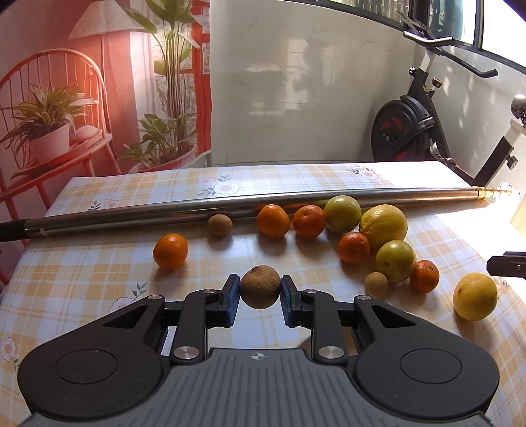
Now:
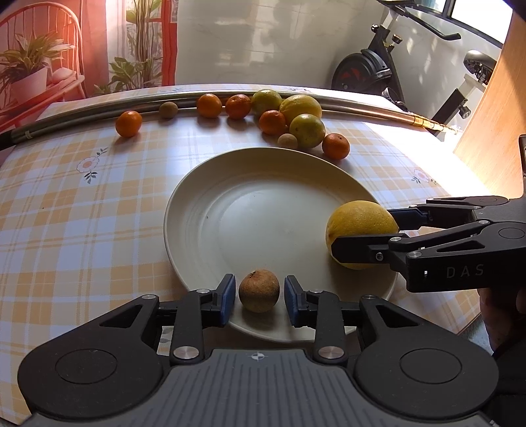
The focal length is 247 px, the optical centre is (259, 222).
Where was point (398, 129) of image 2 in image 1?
[465, 212]
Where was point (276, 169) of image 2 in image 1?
hidden
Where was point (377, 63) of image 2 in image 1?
[419, 111]
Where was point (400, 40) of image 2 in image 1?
[440, 84]
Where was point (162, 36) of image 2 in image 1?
[194, 89]
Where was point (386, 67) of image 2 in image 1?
[429, 115]
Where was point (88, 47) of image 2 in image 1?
[114, 102]
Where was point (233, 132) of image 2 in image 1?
[307, 262]
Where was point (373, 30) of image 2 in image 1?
[411, 73]
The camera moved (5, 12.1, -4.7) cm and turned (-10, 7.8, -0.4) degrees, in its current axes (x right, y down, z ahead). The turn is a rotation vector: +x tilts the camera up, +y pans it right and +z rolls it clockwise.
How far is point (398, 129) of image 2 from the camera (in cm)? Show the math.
Match in image 1: (465, 212)
Lens distortion: too large to triangulate
Depth ≈ 44.7 cm
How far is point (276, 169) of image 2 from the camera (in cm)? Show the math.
Match in image 1: hidden, so can't triangulate
Depth ≈ 26.0 cm
